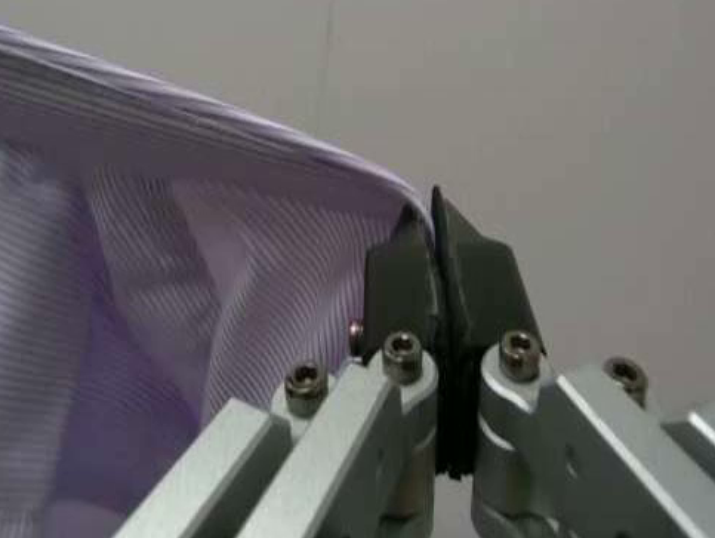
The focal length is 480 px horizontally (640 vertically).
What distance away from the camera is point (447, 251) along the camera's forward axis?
11.9 cm

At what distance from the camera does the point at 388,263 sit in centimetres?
11.8

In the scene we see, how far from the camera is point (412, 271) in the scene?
11.5 centimetres

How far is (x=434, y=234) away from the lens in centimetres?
13.0
